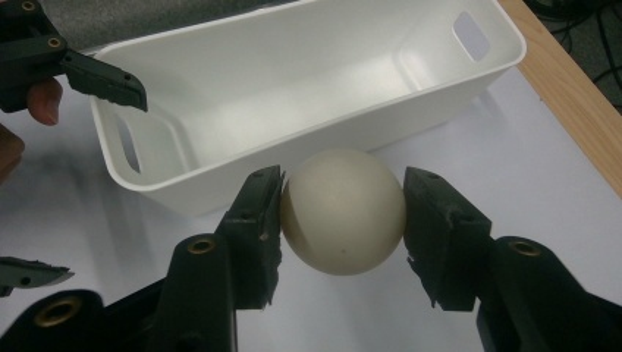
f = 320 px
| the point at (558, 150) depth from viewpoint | 12.0 in |
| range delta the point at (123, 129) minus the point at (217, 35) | 1.5 in |
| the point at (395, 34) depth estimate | 11.6 in |
